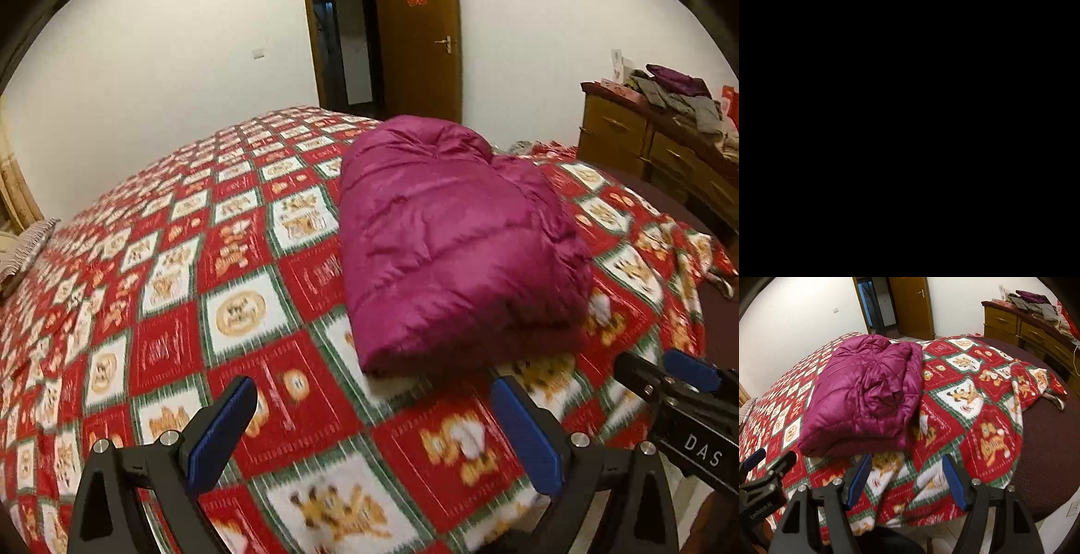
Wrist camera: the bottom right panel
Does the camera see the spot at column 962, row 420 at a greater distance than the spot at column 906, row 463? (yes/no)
no
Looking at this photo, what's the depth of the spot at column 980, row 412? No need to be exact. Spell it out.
fifteen centimetres
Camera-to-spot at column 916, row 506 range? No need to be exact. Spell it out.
fourteen centimetres
